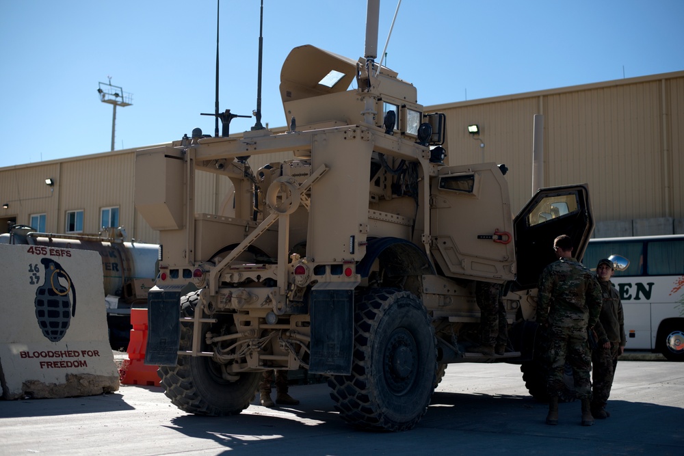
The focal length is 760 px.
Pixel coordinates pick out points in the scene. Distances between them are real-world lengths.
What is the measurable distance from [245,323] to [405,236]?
2090 millimetres

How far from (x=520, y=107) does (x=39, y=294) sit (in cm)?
1973

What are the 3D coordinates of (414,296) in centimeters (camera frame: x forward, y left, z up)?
(787, -75, -71)

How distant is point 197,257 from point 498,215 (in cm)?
376

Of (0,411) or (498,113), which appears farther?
(498,113)

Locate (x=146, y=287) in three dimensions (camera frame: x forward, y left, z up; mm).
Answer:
(19734, 5058, -1541)

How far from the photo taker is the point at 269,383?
32.6 ft

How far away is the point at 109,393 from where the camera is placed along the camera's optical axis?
10.5 m

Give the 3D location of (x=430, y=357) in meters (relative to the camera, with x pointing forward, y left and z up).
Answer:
(7.99, -0.93, -1.36)

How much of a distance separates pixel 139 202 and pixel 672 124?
20.2 meters

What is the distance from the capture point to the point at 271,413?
908cm

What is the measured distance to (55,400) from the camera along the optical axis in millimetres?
9664

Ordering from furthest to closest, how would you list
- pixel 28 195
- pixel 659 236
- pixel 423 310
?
pixel 28 195, pixel 659 236, pixel 423 310

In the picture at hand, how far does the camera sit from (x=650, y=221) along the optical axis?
23.6 metres

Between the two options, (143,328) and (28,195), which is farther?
(28,195)

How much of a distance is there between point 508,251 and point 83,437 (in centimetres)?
548

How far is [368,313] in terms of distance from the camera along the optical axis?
24.1 feet

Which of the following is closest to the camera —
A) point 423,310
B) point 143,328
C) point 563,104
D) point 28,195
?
point 423,310

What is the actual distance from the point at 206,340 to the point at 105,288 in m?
12.8

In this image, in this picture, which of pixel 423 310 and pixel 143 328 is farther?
pixel 143 328

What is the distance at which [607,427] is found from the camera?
789cm

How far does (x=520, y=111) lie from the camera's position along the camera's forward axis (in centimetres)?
2623

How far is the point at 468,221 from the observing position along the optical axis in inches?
372
